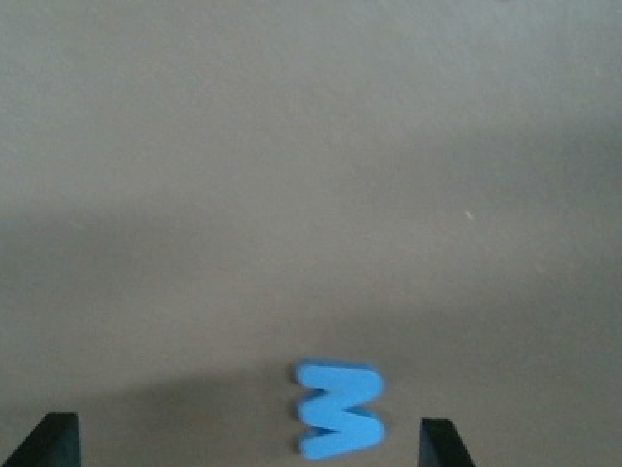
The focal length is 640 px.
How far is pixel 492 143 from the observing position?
240 millimetres

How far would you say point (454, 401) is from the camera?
258 millimetres

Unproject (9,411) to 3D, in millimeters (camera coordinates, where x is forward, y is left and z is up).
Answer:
(237, 113, -66)

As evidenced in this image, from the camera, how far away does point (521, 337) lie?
256 mm

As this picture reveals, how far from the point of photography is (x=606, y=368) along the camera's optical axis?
0.863 ft

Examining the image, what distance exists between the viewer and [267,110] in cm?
22.8

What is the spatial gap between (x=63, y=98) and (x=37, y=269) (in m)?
0.062

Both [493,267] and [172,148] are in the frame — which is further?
[493,267]

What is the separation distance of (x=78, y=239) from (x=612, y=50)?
0.209m

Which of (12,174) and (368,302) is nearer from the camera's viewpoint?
(12,174)

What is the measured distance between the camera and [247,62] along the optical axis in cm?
22.4

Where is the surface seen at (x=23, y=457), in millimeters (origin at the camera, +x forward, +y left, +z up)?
(133, 60, -47)

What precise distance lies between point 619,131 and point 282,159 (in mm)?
129

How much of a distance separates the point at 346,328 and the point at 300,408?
34 mm

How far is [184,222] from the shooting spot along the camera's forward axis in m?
0.232

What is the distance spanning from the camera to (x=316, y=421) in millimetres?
245

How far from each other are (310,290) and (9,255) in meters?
0.110

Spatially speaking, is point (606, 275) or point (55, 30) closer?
point (55, 30)

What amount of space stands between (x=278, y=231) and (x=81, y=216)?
0.071m

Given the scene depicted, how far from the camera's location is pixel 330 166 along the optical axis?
0.235m

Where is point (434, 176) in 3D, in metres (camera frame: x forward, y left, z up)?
(0.240, -0.046, 0.021)
